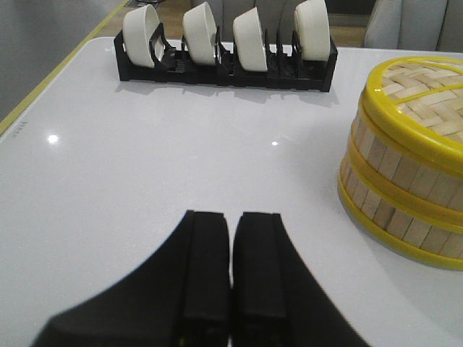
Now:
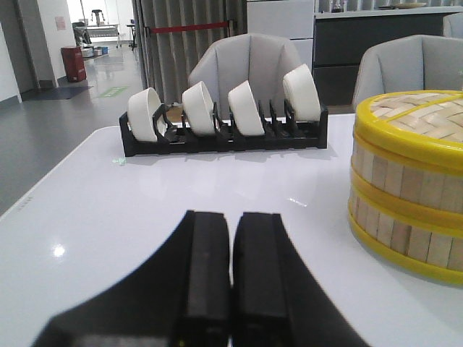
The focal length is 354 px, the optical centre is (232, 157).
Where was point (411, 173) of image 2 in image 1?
[408, 163]
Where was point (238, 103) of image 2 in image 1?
[243, 33]
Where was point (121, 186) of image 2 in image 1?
[117, 118]
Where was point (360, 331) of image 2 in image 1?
[331, 299]
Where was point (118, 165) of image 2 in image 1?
[112, 90]
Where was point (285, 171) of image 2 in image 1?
[283, 117]
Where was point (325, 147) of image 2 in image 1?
[328, 90]
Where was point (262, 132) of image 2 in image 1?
[265, 69]
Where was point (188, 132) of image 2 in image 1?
[187, 60]
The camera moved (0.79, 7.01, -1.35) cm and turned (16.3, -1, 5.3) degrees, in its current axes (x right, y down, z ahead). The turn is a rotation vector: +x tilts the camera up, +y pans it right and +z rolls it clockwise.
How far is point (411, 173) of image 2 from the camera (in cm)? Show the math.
Match in image 1: (408, 163)
Lens distortion: small
Corrected for the turn = (408, 163) rotated by (-16.3, 1, -5.3) degrees = (428, 250)
Parallax in y = 250 - 173 = 77 px
Pixels from centre = 250 - 157 = 93 px
Depth = (focal length * move down - pixels from centre * move ahead) / parallax = (354 * 7.01 - 93 * (-1.35)) / 77 = (2481.54 - (-125.55)) / 77 = 2607.09 / 77 = 33.9 cm
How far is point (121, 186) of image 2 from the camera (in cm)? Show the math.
Match in image 1: (117, 118)
Lens distortion: small
Corrected for the turn = (117, 118) rotated by (-16.3, 1, -5.3) degrees = (124, 230)
Parallax in y = 230 - 186 = 44 px
Pixels from centre = 230 - 157 = 73 px
Depth = (focal length * move down - pixels from centre * move ahead) / parallax = (354 * 7.01 - 73 * (-1.35)) / 44 = (2481.54 - (-98.55)) / 44 = 2580.09 / 44 = 58.6 cm
